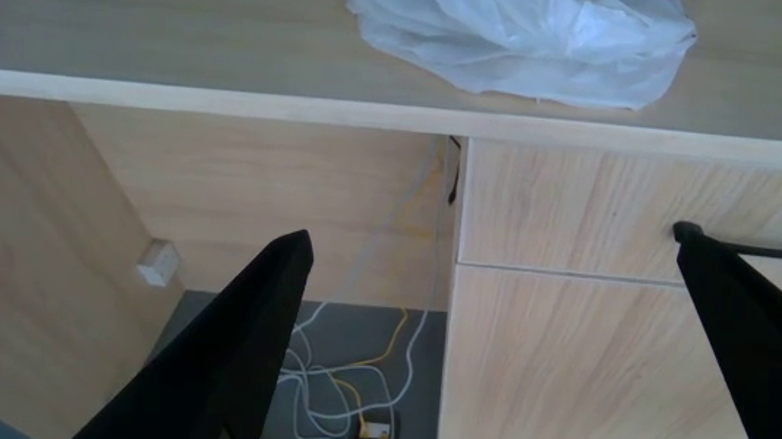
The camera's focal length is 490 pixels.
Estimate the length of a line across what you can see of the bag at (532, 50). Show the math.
Physical span: about 20.1 cm
Edges: (381, 50), (686, 50)
Span in pixels = 686 - 381 = 305 px
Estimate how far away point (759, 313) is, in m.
0.093
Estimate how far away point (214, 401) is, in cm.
7.9
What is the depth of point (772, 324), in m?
0.090
